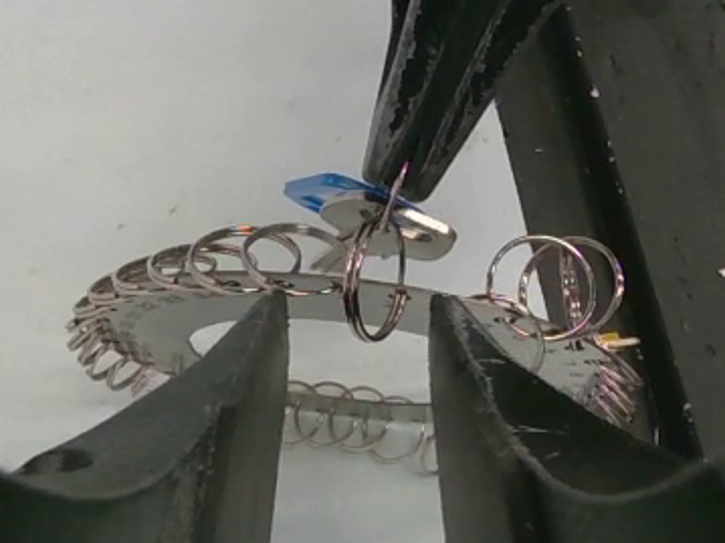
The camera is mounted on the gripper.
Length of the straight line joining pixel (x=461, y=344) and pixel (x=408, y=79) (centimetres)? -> 4.1 cm.
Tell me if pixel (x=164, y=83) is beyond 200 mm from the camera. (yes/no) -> Yes.
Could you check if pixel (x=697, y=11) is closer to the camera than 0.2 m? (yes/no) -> No.
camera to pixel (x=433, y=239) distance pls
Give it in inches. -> 5.9 in.
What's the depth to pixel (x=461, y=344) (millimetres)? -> 115 mm.
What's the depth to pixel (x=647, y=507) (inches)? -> 1.7 in.
